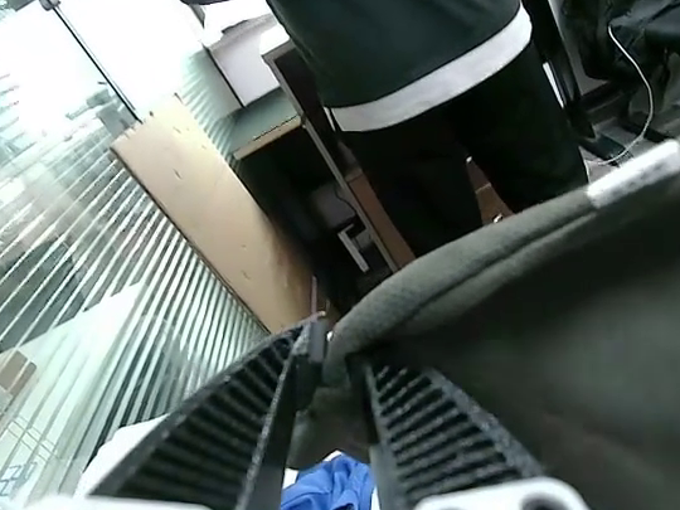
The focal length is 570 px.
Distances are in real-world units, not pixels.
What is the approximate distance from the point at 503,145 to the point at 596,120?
1.27 m

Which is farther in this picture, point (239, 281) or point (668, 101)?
point (668, 101)

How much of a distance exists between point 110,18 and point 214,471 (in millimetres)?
1662

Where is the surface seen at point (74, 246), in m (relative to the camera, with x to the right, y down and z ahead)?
(-0.495, -0.017, 1.088)

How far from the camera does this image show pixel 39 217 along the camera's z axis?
1.03 m

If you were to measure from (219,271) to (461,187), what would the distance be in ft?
2.01

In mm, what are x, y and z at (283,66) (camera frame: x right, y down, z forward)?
(-127, -428, 1288)

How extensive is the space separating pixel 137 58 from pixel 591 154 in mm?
1535

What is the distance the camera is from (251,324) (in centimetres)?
146.4

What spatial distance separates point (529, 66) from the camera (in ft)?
3.41

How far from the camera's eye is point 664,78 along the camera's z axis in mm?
1852

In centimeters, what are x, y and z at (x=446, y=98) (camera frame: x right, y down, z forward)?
(18.9, -27.8, 100.1)

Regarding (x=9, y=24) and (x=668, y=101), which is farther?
(x=668, y=101)

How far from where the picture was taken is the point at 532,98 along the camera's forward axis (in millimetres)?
1061

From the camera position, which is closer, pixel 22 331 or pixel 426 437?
pixel 426 437

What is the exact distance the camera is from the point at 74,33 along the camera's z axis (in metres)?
1.32

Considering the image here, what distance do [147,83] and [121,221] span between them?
19.84 inches

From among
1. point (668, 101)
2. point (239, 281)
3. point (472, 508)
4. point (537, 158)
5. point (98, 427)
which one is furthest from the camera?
point (668, 101)

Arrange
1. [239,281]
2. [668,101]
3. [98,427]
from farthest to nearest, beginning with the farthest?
[668,101], [239,281], [98,427]

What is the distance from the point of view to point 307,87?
1.32 meters

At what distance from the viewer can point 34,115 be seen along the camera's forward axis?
111.6 centimetres

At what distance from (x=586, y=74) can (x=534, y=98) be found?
3.885 feet

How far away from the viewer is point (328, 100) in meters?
1.08
